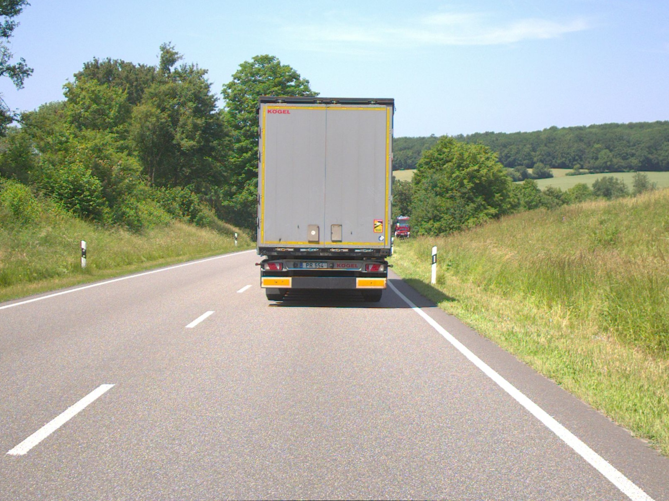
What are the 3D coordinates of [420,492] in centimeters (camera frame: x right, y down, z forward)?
(49, 139, 826)

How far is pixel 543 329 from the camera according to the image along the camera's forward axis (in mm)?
21447

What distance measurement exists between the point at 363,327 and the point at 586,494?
1365 cm

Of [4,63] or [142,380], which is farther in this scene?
[4,63]

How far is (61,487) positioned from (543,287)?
21.5 metres

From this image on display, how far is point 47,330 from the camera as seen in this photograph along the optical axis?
20.0 metres

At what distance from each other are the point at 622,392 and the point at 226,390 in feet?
11.8

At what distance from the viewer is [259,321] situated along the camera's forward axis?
75.5 feet

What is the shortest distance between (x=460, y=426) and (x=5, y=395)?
4.19 m

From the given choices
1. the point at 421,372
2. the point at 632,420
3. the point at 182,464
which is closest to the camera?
the point at 182,464

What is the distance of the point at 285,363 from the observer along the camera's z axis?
15890mm

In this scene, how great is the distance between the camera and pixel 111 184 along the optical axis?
6750cm

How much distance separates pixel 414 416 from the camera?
1157 cm

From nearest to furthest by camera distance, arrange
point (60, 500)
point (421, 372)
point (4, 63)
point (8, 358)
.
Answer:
point (60, 500) < point (421, 372) < point (8, 358) < point (4, 63)

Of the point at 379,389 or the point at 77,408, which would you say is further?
the point at 379,389

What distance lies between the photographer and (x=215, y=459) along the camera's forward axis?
931 centimetres

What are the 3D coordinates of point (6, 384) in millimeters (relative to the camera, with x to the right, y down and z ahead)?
(-3109, 1259, 13561)

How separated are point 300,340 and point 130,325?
3460 mm

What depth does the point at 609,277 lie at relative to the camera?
23.9m

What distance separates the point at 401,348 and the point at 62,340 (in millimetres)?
4486

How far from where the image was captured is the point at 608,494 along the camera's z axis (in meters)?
8.18

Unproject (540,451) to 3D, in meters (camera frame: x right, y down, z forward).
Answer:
(1.41, 1.37, 9.85)

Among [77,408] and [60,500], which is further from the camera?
[77,408]
